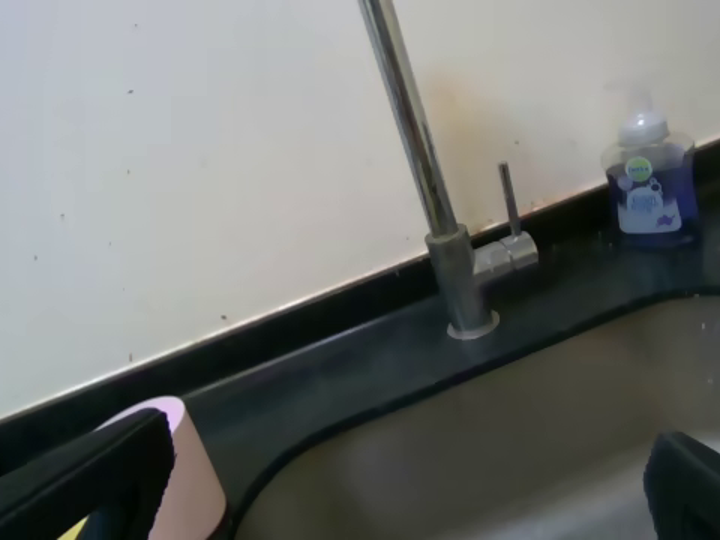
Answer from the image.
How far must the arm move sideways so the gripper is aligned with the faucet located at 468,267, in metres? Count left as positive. -0.045
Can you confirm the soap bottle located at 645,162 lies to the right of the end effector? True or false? true
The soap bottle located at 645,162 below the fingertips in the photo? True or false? false
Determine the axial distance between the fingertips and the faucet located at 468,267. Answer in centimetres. 30.4
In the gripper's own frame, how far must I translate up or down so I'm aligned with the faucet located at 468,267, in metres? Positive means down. 0.118
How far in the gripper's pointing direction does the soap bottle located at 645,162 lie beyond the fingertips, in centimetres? 38.6
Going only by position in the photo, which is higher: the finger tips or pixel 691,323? pixel 691,323
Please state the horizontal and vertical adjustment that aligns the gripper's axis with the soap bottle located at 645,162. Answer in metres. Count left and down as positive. -0.214, 0.048
